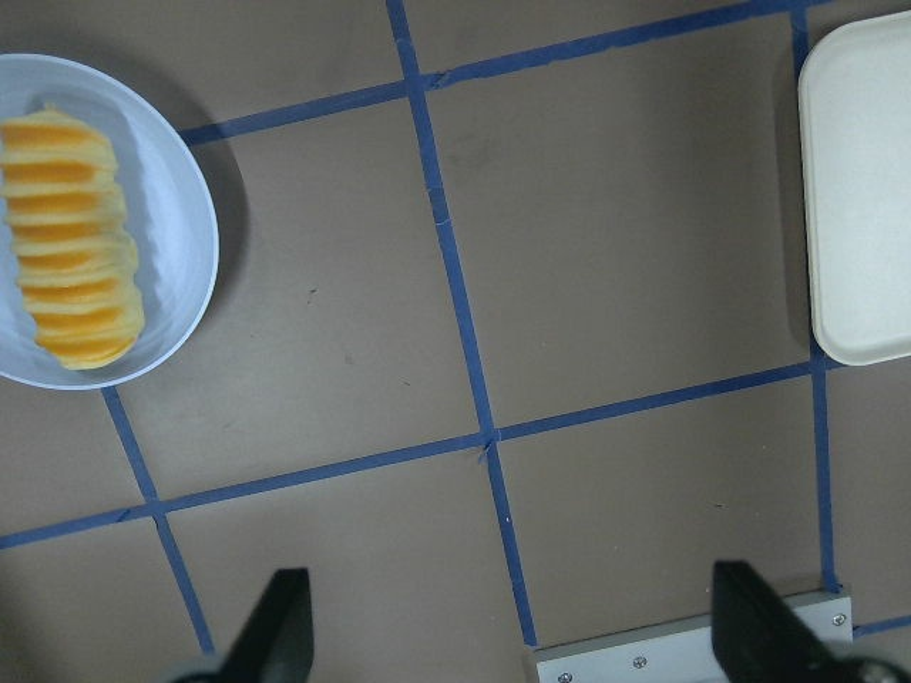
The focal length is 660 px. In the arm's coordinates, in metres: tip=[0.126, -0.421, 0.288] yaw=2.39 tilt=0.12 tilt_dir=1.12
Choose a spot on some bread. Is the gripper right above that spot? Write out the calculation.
Bread: at (74, 248)
Where the gripper would land: (460, 330)
Error right in the picture ≈ -0.221 m
Error up in the picture ≈ 0.064 m
Picture right, in the arm's axes = (cos(yaw), sin(yaw)) = (cos(2.39), sin(2.39)) = (-0.731, 0.683)
Picture up, in the arm's axes = (-sin(yaw), cos(yaw)) = (-0.683, -0.731)
Move = error right * picture right + error up * picture up = -0.221 * (-0.731, 0.683) + 0.064 * (-0.683, -0.731) = (0.118, -0.198) m
Goal = tip + move = (0.126, -0.421) + (0.118, -0.198) = (0.244, -0.619) m
Distance to move = sqrt(0.118^2 + (-0.198)^2) = 0.230 m
Lined up (within 0.02 m)? 0.230 >= 0.02, so no
